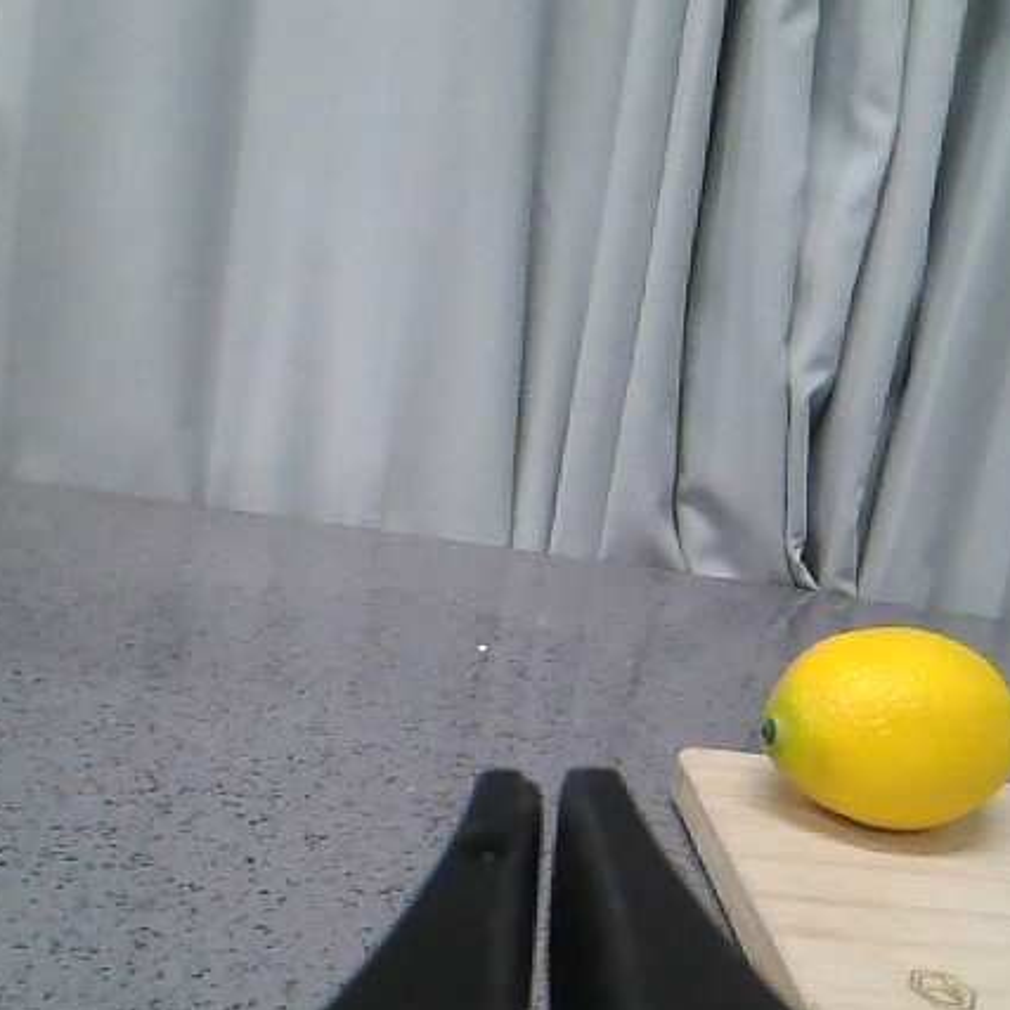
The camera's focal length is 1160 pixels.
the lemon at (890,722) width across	76 millimeters
